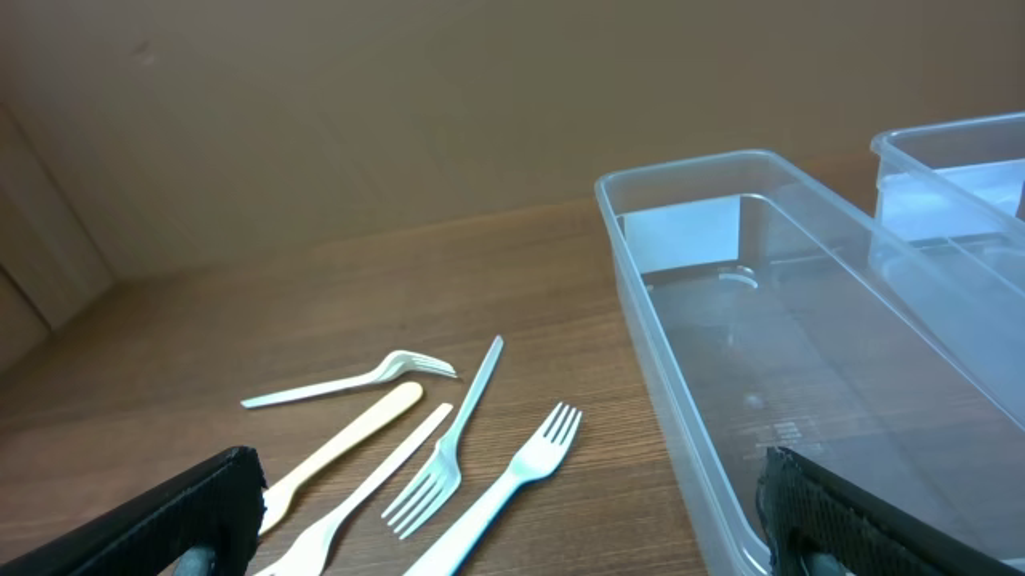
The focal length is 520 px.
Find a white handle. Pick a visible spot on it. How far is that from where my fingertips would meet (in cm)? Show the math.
Where the fingertips would meet: pixel (508, 473), depth ~ 9.5 cm
White handle: pixel (393, 405), depth ~ 36.2 cm
Forward = object depth - fingertip depth = 36.2 - 9.5 = 26.7 cm
Right of the fingertips ~ -8.3 cm
Down from the fingertips ~ 4.7 cm
Distance = sqrt(forward**2 + right**2 + down**2) = sqrt(26.7**2 + (-8.3)**2 + 4.7**2) = 28.4 cm
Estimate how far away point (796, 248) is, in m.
0.368
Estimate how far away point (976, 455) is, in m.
0.257
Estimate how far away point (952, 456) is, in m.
0.258
